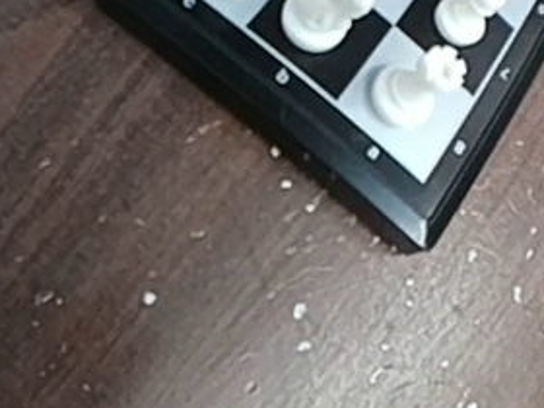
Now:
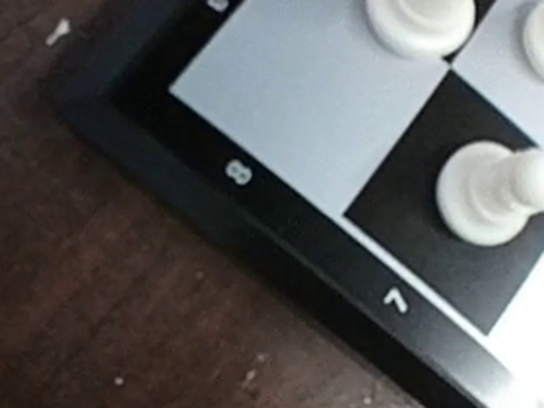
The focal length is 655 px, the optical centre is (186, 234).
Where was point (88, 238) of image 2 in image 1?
out of view
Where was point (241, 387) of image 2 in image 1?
out of view
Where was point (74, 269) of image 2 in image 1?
out of view
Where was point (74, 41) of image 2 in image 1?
out of view
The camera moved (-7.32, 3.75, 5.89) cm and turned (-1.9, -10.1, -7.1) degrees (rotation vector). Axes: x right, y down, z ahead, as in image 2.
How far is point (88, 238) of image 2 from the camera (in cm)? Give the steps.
Same point in image 1: out of view, so can't triangulate
Estimated depth ≈ 11.6 cm
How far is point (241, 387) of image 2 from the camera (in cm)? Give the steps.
Same point in image 1: out of view, so can't triangulate
Estimated depth ≈ 11.4 cm
